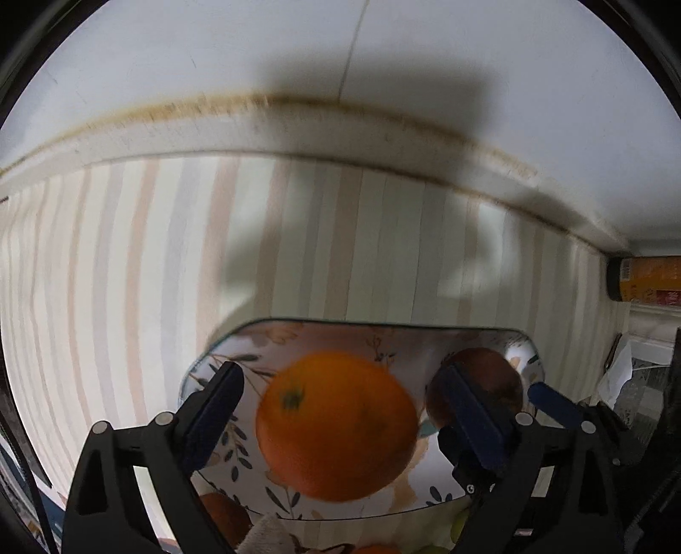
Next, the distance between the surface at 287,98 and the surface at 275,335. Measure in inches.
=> 4.9
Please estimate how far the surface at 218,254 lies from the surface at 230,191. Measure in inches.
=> 1.6
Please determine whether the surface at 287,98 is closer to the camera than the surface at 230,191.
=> yes
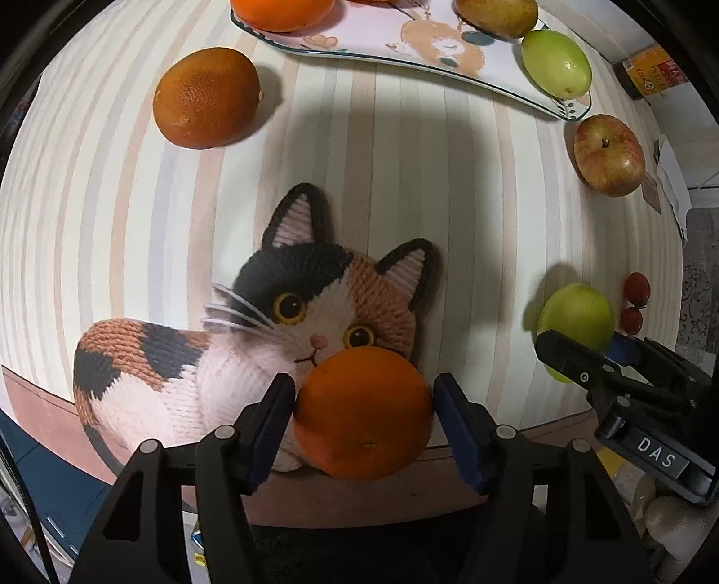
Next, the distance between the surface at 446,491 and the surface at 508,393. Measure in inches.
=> 3.4
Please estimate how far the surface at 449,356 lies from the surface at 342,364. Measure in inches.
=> 2.8
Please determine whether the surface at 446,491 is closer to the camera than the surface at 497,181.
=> no
